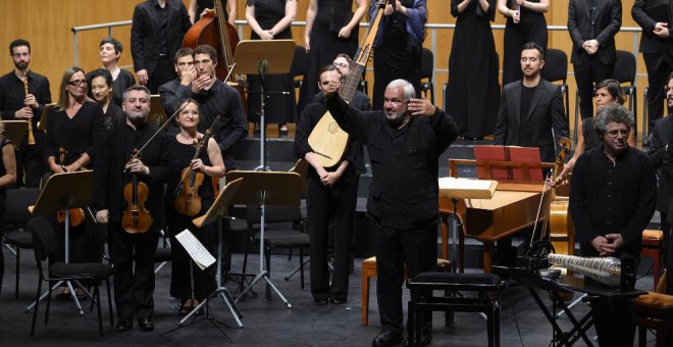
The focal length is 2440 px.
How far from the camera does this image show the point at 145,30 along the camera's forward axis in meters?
21.0

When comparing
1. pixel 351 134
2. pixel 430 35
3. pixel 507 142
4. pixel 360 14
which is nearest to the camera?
pixel 351 134

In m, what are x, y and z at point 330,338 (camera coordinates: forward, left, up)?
(14.19, 0.03, -0.96)

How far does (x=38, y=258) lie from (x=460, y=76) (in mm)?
7333

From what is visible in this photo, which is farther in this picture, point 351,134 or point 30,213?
point 30,213

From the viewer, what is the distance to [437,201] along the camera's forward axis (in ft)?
44.7

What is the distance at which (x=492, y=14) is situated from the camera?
67.8 feet

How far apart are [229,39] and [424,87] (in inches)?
102

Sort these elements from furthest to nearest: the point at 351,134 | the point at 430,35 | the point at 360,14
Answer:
the point at 430,35 → the point at 360,14 → the point at 351,134

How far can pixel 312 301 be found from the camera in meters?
16.1

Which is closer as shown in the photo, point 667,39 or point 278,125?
point 667,39

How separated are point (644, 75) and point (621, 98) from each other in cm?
818

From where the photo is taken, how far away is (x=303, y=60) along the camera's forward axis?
2209cm

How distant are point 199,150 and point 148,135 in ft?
1.04

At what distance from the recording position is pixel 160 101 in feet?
58.3

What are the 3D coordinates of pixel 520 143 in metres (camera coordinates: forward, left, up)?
(16.84, -1.27, 0.21)

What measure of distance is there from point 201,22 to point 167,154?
187 inches

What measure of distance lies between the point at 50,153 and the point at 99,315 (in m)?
2.41

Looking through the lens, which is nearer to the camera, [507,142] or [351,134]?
[351,134]

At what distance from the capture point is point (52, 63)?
26844 millimetres

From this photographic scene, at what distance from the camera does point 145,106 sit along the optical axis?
14.5 m

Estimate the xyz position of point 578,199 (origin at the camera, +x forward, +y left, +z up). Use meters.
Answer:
(13.28, -1.32, -0.14)

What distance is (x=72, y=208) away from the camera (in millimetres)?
15437
